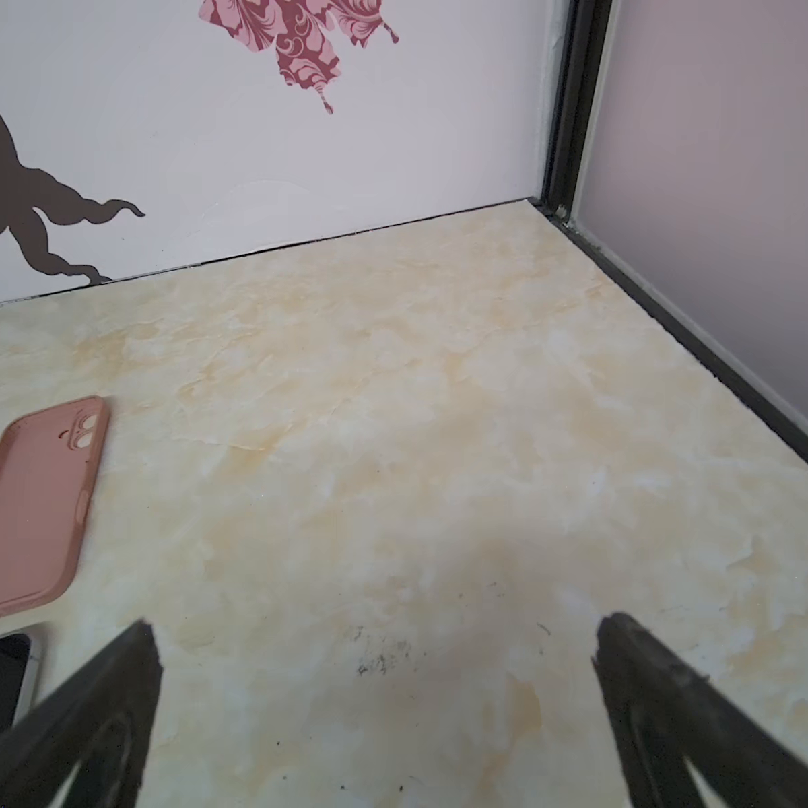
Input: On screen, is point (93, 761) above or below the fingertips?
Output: Below
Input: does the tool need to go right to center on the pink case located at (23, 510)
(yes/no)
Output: No
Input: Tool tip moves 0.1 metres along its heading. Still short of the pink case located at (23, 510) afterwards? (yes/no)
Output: Yes
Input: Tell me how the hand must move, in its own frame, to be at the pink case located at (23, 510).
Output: Left: 0.227 metres; down: 0.115 metres; forward: 0.169 metres
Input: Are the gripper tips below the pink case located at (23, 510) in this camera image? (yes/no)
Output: Yes
